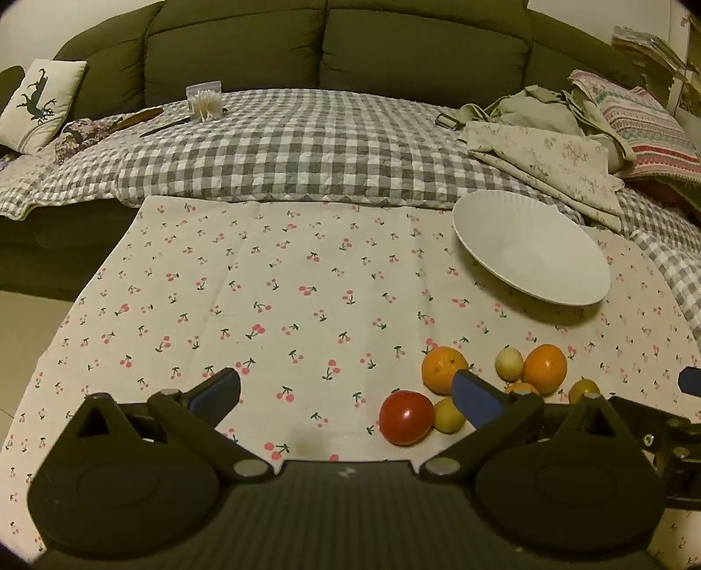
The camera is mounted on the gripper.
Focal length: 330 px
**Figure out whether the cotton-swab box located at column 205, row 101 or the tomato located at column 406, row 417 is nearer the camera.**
The tomato

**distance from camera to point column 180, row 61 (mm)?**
~690 mm

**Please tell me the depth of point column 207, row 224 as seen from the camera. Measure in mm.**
~381 mm

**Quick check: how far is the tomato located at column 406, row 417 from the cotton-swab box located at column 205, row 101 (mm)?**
~611 mm

